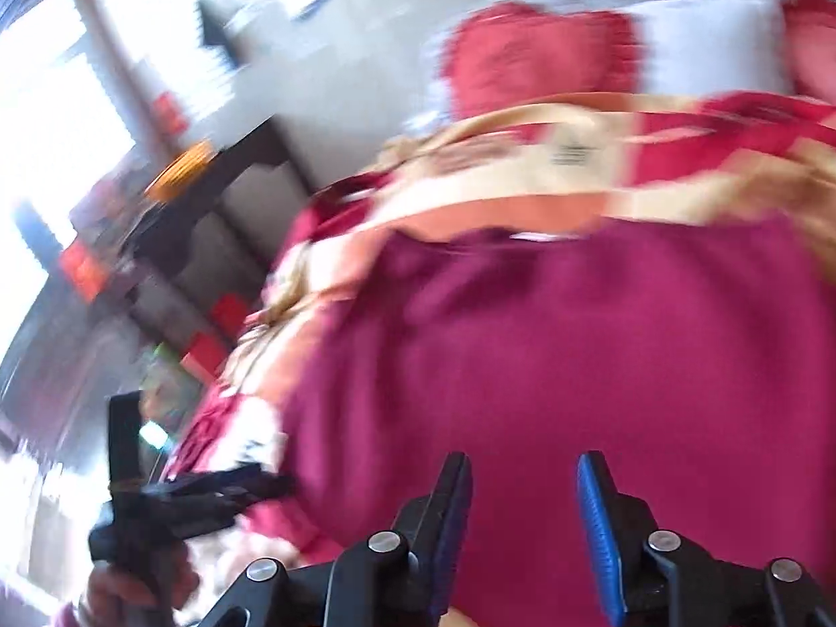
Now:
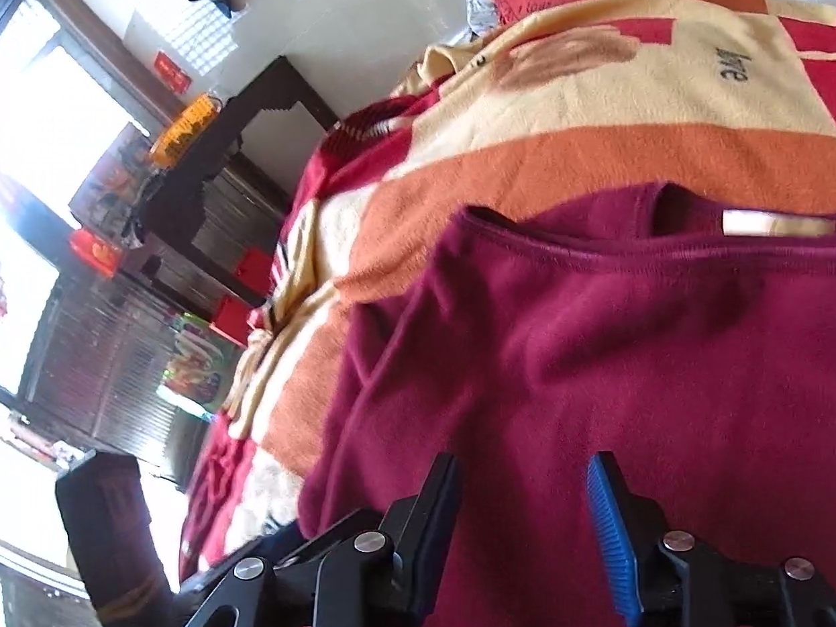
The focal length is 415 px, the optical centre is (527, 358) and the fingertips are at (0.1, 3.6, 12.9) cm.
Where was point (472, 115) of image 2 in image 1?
[412, 191]
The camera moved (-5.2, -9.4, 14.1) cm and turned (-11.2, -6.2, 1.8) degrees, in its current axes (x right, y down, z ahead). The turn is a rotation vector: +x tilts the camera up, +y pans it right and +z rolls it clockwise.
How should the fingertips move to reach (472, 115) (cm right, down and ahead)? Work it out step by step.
Match in image 1: (412, 191)
Lens distortion: too large to triangulate
Depth by eye ~ 27.4 cm
Right of the camera ~ -4.1 cm
Down from the camera ~ -18.5 cm
Offset = (right, down, depth) - fingertips = (-4.1, -18.5, 27.4) - (0.1, 3.6, 12.9) = (-4.2, -22.1, 14.5) cm
Would the fingertips close on that exact spot? no
